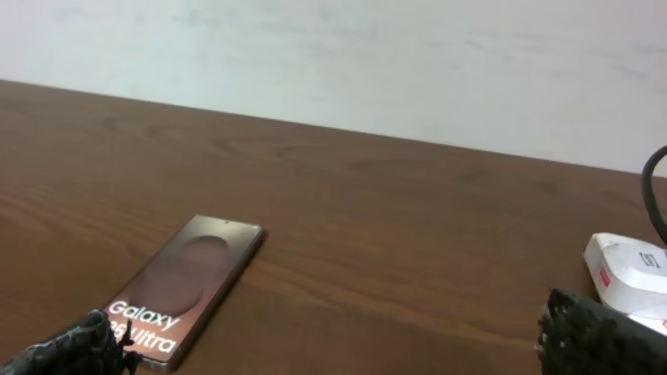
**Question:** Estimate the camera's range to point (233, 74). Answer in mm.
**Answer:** 644

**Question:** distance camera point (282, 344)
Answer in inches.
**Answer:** 12

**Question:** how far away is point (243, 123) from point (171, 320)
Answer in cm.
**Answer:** 40

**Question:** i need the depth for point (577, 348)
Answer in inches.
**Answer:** 3

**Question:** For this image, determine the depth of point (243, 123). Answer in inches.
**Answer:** 25

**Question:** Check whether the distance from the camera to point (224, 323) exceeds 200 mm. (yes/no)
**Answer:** yes

